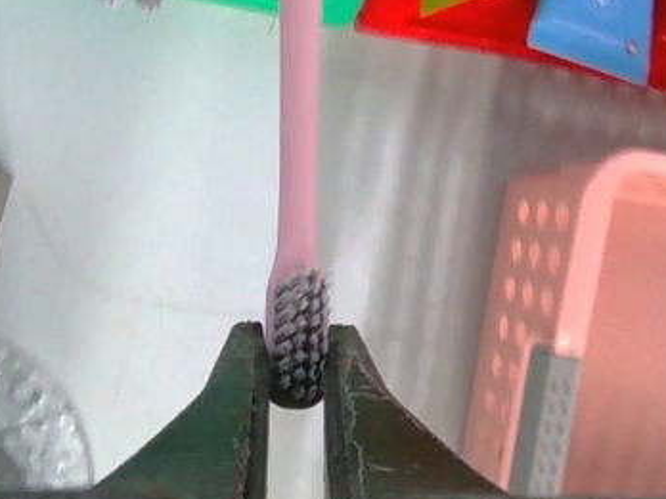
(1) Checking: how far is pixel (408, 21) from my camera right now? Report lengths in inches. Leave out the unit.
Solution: 11.1
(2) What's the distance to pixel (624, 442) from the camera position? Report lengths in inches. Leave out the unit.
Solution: 14.2
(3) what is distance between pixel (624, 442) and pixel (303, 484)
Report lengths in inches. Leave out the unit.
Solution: 5.6
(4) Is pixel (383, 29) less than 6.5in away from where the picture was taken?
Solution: no
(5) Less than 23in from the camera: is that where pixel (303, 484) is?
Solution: yes
